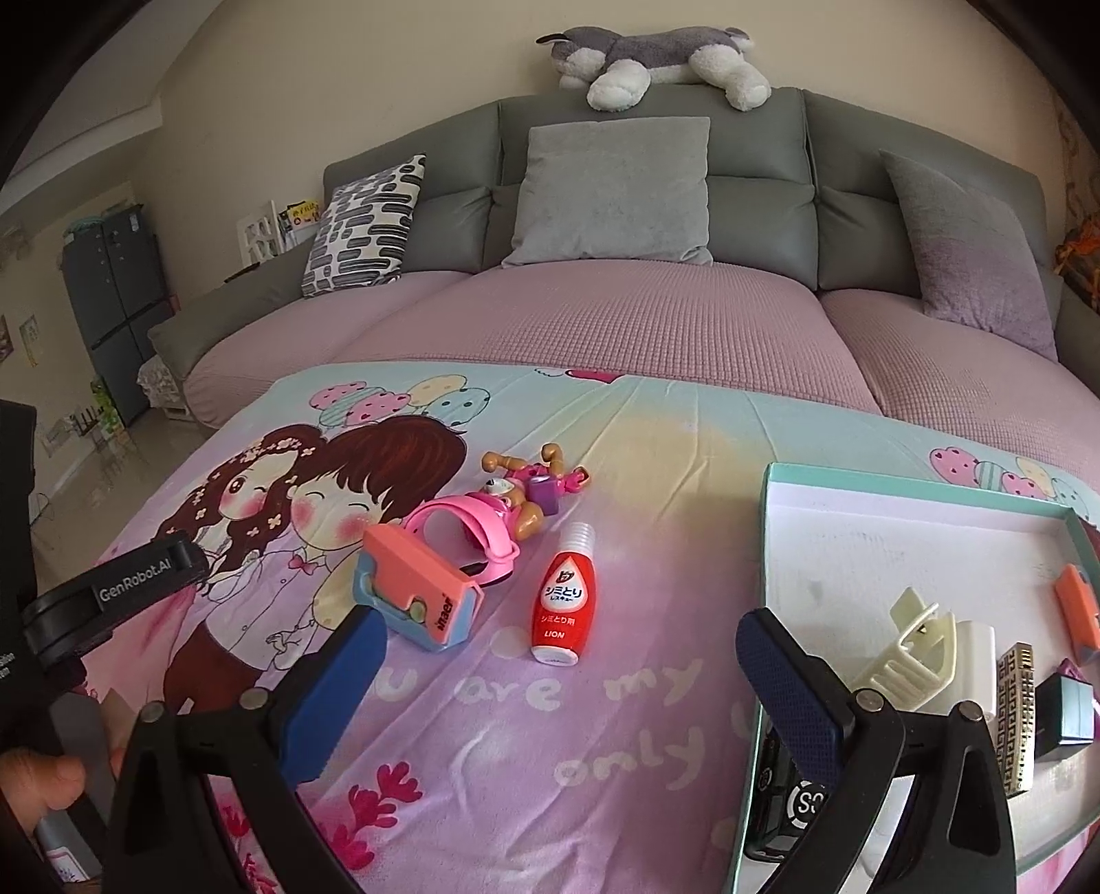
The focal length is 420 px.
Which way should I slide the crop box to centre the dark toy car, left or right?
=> Right.
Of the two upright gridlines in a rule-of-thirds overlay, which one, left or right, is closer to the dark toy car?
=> Right.
